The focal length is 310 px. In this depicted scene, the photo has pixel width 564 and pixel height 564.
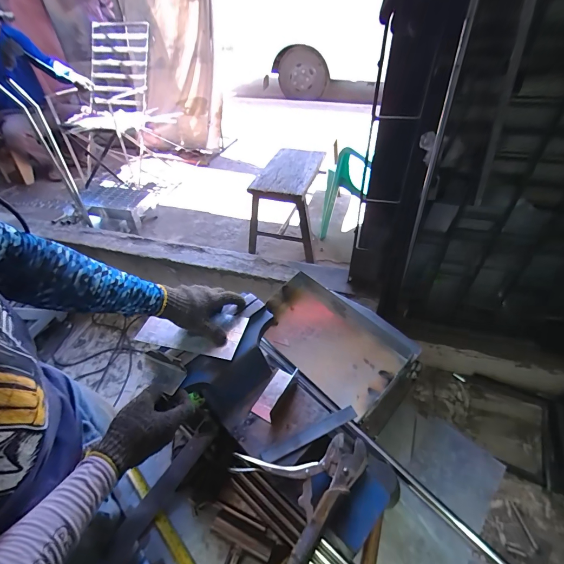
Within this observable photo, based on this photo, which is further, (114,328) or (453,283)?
(114,328)

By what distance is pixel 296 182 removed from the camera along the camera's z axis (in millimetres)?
1289

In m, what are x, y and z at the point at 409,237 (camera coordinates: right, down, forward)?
(0.449, -0.155, 1.100)

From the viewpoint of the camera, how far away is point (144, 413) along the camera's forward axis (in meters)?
0.455

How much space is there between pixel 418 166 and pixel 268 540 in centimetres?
98.2

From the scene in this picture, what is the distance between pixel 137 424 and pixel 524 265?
46.50 inches

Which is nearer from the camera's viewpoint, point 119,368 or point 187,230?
point 119,368

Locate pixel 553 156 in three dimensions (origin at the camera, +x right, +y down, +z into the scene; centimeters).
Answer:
(73.6, -33.9, 84.5)

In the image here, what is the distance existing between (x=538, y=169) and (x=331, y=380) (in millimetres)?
827

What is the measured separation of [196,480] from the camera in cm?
63.8

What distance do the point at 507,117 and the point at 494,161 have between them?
11.8cm

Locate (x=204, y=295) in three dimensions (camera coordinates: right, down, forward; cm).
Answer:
(-14.8, 2.5, 59.5)

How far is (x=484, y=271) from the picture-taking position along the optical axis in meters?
1.086

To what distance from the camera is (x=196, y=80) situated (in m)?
2.186

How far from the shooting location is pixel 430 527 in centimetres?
60.3

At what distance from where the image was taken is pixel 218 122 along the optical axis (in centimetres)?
226.2

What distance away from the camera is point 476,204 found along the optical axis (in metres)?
0.931

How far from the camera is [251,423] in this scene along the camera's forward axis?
56.5 centimetres

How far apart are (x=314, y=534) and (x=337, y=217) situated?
1.609 m

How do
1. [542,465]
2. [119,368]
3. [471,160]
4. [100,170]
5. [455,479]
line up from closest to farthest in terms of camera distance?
[455,479] → [471,160] → [542,465] → [119,368] → [100,170]

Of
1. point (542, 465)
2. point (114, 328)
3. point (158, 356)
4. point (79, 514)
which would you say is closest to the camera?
point (79, 514)

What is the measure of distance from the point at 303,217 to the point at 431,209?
54.2 centimetres
